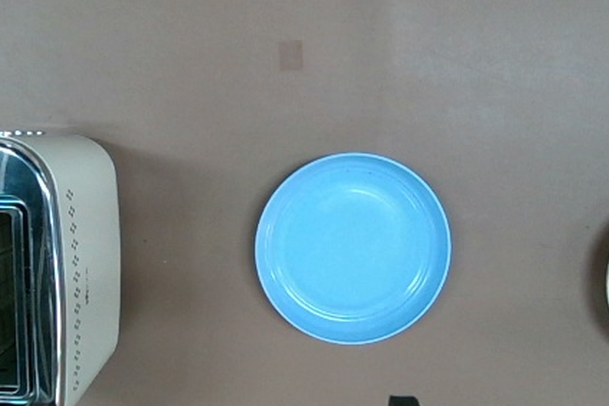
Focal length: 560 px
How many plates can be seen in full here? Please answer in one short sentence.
There is one plate fully in view.
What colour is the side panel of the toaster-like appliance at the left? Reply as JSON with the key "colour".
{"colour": "cream"}
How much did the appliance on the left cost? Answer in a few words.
Can't tell from the photo.
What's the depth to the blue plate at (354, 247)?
58.0 centimetres
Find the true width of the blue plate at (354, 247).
20.2 centimetres
